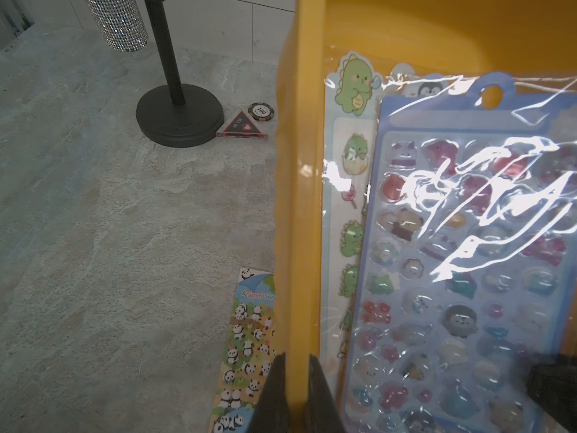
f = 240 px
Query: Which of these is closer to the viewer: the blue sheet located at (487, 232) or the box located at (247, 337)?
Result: The blue sheet.
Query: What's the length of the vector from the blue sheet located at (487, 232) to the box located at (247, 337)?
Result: 7.4 inches.
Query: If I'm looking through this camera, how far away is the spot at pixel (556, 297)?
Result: 4.2 inches.
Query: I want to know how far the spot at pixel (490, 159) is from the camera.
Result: 4.2 inches.
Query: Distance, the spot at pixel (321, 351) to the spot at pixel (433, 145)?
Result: 4.6 inches.
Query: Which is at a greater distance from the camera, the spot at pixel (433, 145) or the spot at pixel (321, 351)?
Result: The spot at pixel (321, 351).
